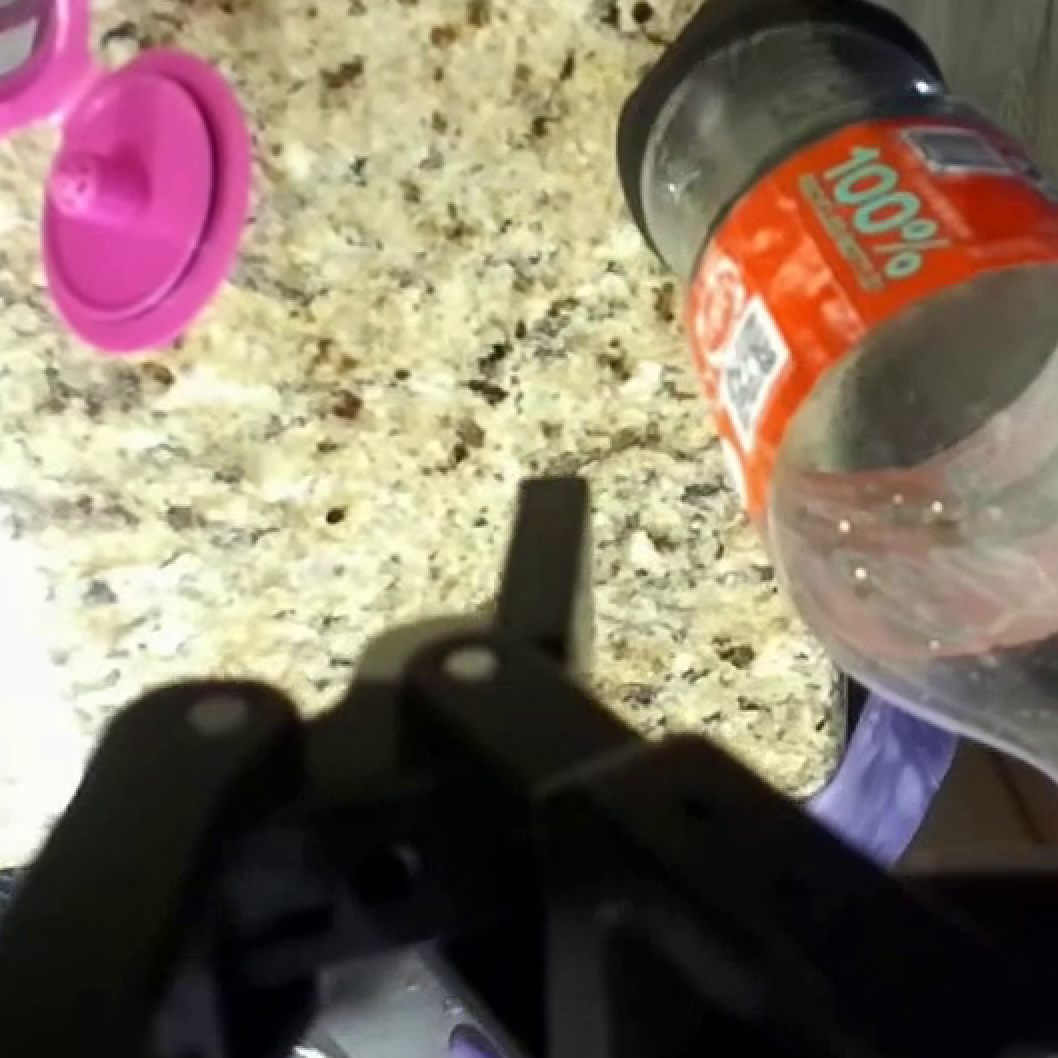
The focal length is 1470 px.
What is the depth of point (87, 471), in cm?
36.1
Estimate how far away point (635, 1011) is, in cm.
9.9
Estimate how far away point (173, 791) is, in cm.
10.0
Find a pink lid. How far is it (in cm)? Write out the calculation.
Position in the image: (149, 183)
Opposite edges: (106, 348), (186, 57)
Size in the image = √((186 - 106)² + (348 - 57)²) = 302 px
True size ≈ 5.1 cm
Depth = focal length · true size / size in the image = 1470 · 5.1 / 302 = 24.8 cm
